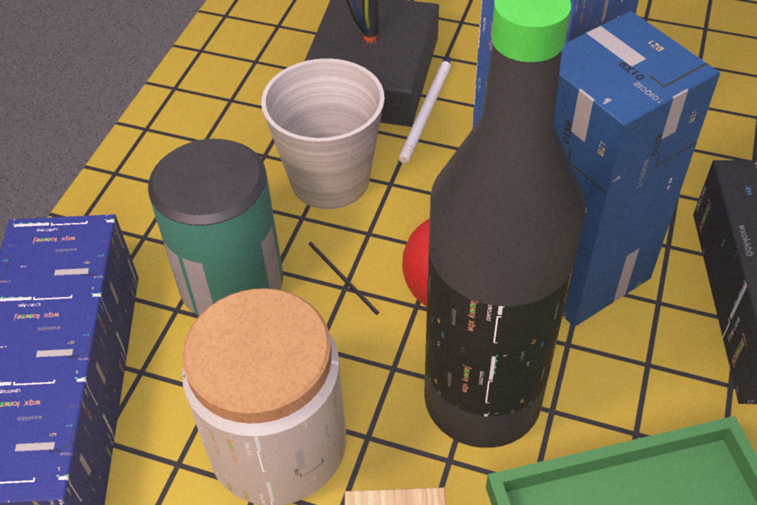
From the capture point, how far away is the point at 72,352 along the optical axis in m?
0.542

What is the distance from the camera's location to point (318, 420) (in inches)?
19.58

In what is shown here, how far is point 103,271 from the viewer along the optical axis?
22.82 inches

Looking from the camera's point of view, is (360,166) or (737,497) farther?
(360,166)

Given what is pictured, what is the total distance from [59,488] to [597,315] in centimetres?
36.1

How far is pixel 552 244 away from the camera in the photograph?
431 mm

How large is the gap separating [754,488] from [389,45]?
0.435 metres

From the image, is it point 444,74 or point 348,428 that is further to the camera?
point 444,74

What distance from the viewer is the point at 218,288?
23.78 inches

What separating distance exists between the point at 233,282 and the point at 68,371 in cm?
11.9

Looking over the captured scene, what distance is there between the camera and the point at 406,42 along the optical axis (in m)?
0.765

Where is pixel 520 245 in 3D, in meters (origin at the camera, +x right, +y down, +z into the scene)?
(0.065, -0.003, 0.426)

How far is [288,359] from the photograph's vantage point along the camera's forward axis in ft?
1.595

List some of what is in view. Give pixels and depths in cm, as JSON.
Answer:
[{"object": "can", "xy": [216, 221], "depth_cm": 55.6}]

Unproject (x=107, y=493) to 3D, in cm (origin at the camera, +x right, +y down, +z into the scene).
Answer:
(-16.4, 14.6, 56.1)

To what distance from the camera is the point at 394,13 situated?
790mm

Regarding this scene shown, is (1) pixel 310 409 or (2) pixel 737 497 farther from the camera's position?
(2) pixel 737 497

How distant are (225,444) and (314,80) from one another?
0.306m
